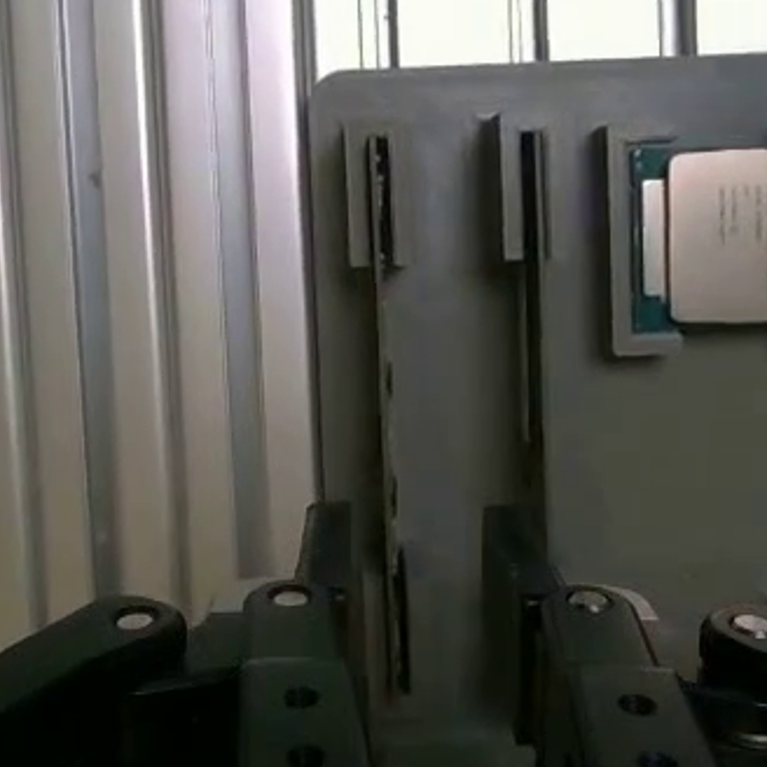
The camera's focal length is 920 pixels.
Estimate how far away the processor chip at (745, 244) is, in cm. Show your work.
Physical span ≈ 4.2 cm
Edge pixels: (743, 149), (748, 320)
Apparent span = √((748 − 743)² + (320 − 149)²) = 171 px
Distance from the camera = focal length × physical span / apparent span = 920 × 4.2 / 171 = 22.6 cm
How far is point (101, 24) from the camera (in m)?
0.244
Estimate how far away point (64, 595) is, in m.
0.250
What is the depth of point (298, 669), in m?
0.091
